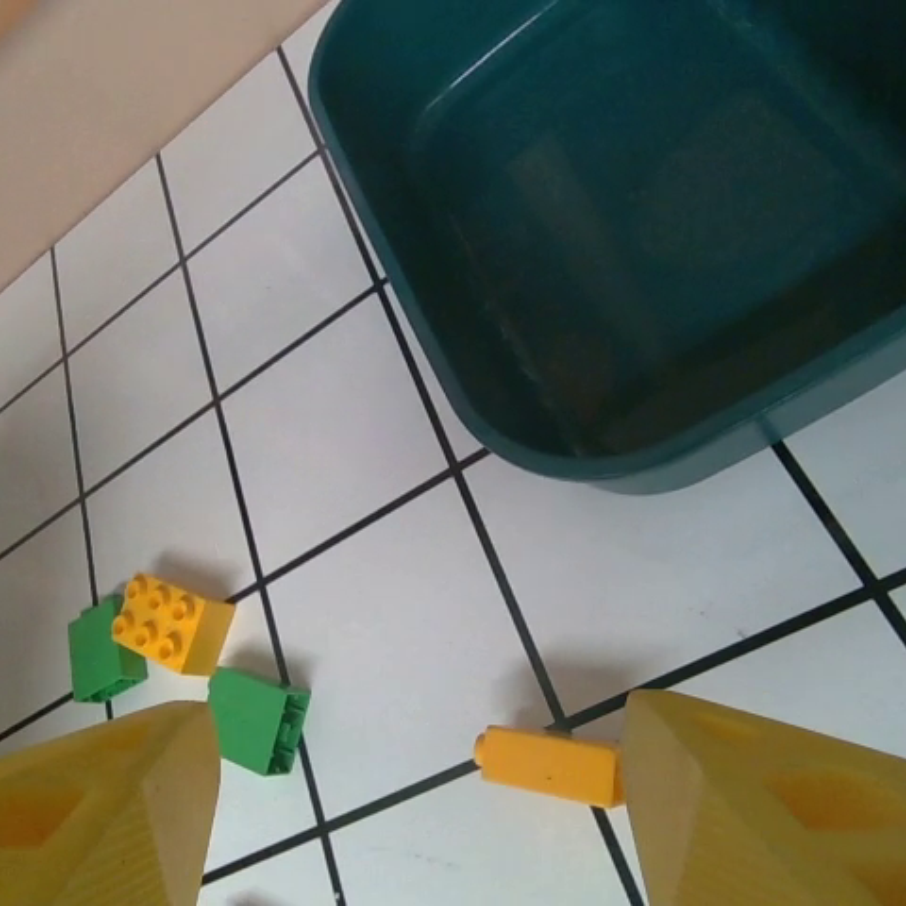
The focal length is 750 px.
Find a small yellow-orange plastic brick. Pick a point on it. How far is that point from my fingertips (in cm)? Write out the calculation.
Where the fingertips would meet: pixel (416, 736), depth: about 9.3 cm
Small yellow-orange plastic brick: pixel (550, 765), depth: about 20.6 cm
Ahead = object depth - fingertip depth = 20.6 - 9.3 = 11.3 cm
Right of the fingertips: about 4.0 cm
Down from the fingertips: about 5.0 cm
Distance = sqrt(ahead^2 + right^2 + down^2) = sqrt(11.3^2 + 4.0^2 + 5.0^2) = 13.0 cm
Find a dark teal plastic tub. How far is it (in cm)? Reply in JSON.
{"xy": [646, 227], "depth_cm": 27.5}
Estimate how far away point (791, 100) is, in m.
0.260
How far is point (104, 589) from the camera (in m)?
0.368
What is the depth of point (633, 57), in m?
0.298
